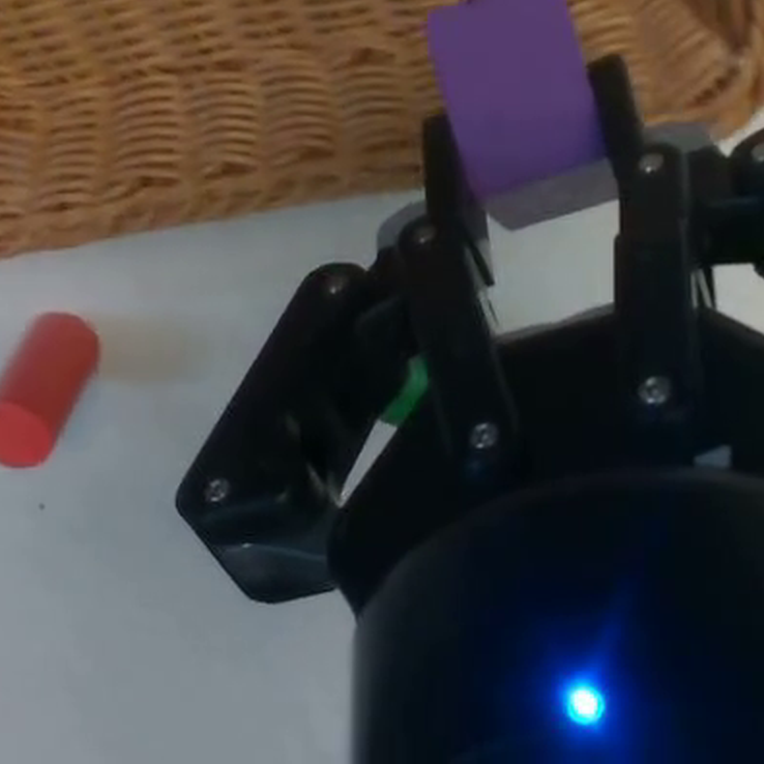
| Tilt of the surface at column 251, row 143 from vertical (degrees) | 23 |
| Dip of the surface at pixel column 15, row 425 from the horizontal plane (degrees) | 9 |
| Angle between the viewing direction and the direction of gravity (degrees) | 35 |
